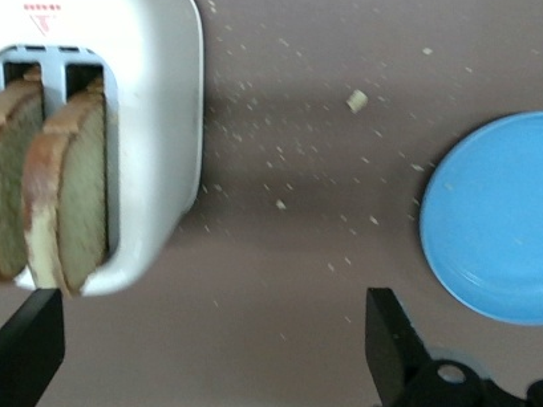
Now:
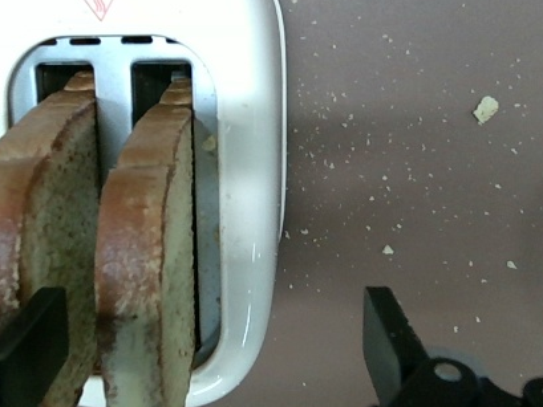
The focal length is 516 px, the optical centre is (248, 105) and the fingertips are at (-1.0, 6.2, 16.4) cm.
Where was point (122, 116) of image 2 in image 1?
[60, 98]
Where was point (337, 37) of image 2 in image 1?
[246, 40]
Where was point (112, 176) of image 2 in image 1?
[36, 135]
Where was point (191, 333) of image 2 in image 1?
[101, 242]
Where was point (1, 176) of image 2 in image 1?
out of view
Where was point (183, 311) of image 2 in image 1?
[91, 224]
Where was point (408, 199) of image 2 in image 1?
[297, 167]
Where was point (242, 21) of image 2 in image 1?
[135, 40]
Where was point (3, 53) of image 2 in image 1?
out of view
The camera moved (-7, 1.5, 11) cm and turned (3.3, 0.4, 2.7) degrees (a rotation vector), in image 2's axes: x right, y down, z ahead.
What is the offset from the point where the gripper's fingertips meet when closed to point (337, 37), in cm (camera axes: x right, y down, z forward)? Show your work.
In image 1: (246, 40)
Lens distortion: small
Corrected for the turn = (246, 40) rotated by (-3.3, -0.4, -2.7) degrees = (240, 70)
Parallax in x = 240 − 337 = -97 px
Pixels from centre = 240 − 248 = -8 px
Depth = (focal length × move right − pixels from centre × move ahead) / parallax = (516 × (-7) − (-8) × 11) / (-97) = (-3612 − (-88)) / (-97) = -3524 / (-97) = 36.3 cm
Right of the camera = (x − centre x) × depth / focal length = (337 − 248) × 36.3 / 516 = 6.3 cm
Down from the camera = (y − centre y) × depth / focal length = (37 − 105) × 36.3 / 516 = -4.8 cm
From the fingertips = (right, down, depth) − fingertips = (6.3, -4.8, 36.3) − (-1.0, 6.2, 16.4) = (7.3, -11.0, 19.9) cm
Between the fingers? no
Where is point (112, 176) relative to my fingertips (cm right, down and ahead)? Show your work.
In image 1: (36, 135)
Lens distortion: small
Corrected for the turn = (36, 135) rotated by (-3.3, -0.4, -2.7) degrees = (33, 175)
Parallax in x = 33 − 112 = -79 px
Pixels from centre = 33 − 248 = -215 px
Depth = (focal length × move right − pixels from centre × move ahead) / parallax = (516 × (-7) − (-215) × 11) / (-79) = (-3612 − (-2365)) / (-79) = -1247 / (-79) = 15.8 cm
Right of the camera = (x − centre x) × depth / focal length = (112 − 248) × 15.8 / 516 = -4.2 cm
Down from the camera = (y − centre y) × depth / focal length = (176 − 105) × 15.8 / 516 = 2.2 cm
From the fingertips = (right, down, depth) − fingertips = (-4.2, 2.2, 15.8) − (-1.0, 6.2, 16.4) = (-3.2, -4.0, -0.6) cm
Between the fingers? no
